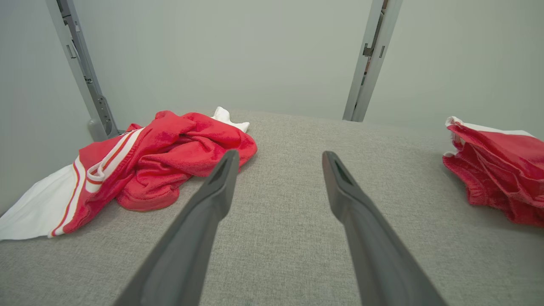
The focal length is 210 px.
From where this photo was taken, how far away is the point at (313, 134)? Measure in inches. 14.9
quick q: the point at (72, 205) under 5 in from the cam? no
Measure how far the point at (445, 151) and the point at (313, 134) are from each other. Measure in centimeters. 23.4
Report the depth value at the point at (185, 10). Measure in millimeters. 630
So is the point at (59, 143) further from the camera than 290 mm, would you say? yes
